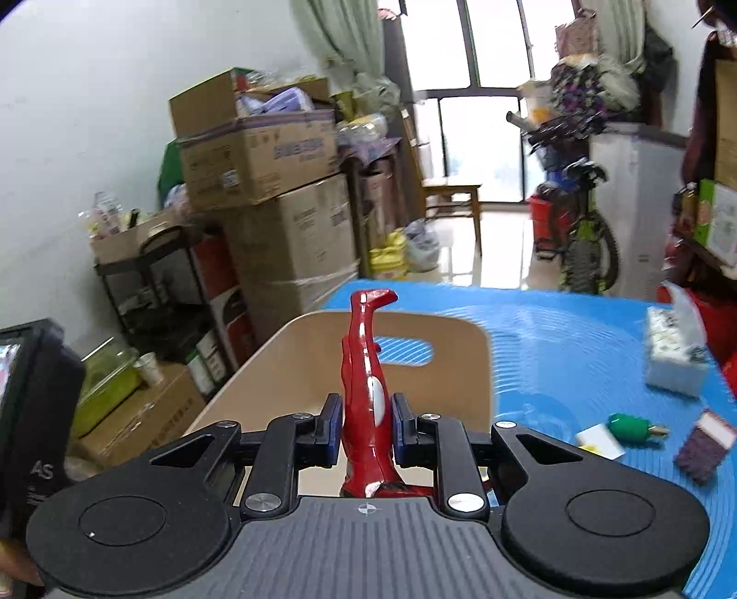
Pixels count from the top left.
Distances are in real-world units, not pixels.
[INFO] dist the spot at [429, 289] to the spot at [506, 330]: 188 millimetres
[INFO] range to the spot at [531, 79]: 1855 millimetres
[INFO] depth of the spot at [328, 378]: 382 millimetres
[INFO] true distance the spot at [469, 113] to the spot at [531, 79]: 743 millimetres
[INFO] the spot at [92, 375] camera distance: 741 millimetres
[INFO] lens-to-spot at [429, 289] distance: 633 millimetres
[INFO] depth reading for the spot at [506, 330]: 489 millimetres
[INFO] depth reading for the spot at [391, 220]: 1840 millimetres
